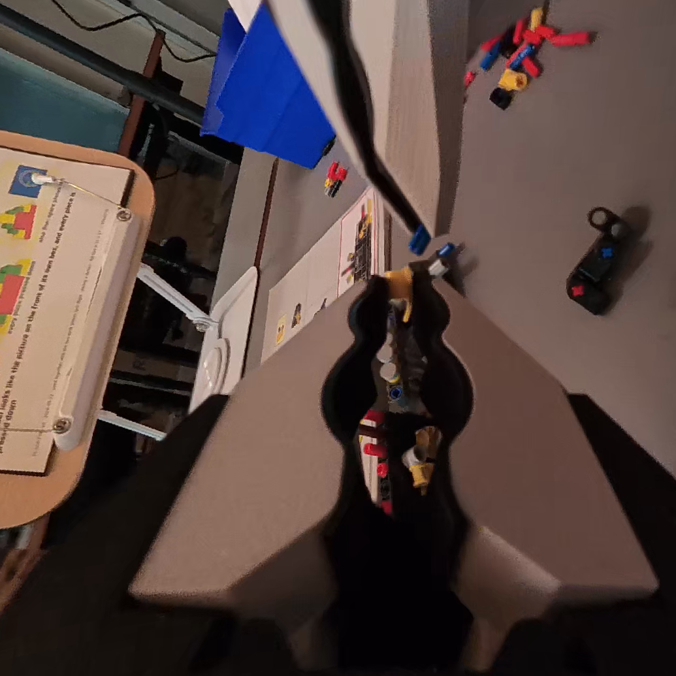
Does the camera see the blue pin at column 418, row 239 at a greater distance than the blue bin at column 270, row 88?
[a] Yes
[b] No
[b] No

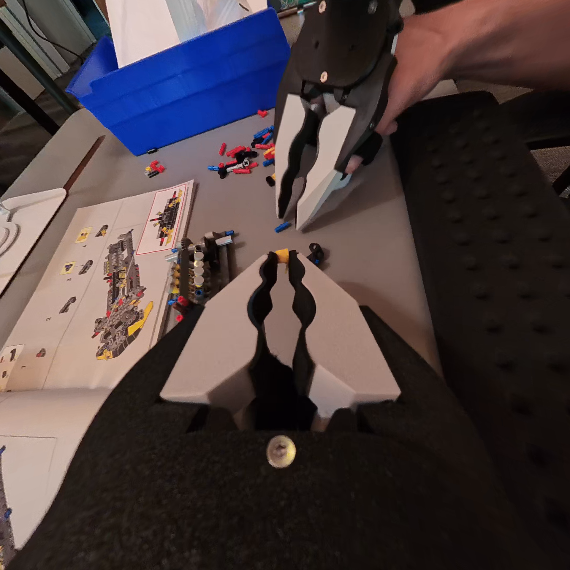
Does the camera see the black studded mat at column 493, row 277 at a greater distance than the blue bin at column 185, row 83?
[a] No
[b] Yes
[a] No

